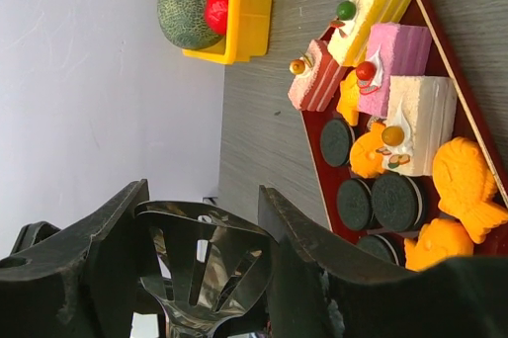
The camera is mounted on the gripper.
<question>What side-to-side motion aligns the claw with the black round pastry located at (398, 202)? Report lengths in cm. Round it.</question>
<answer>Close to 14 cm right.</answer>
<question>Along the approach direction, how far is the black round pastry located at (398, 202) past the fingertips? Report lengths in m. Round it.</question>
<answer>0.07 m in the pointing direction.</answer>
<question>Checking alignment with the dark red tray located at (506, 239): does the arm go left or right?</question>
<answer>Right, I think.</answer>
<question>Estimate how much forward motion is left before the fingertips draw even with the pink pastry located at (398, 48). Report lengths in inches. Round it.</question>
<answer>That'd be 5 in.</answer>
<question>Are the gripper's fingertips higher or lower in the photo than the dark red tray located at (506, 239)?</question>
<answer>In the photo, the gripper's fingertips appear higher than the dark red tray located at (506, 239).</answer>
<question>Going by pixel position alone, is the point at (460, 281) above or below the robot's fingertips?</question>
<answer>In the picture, the point at (460, 281) is below the robot's fingertips.</answer>
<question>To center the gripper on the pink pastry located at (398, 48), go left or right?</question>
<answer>Right, as far as I can tell.</answer>
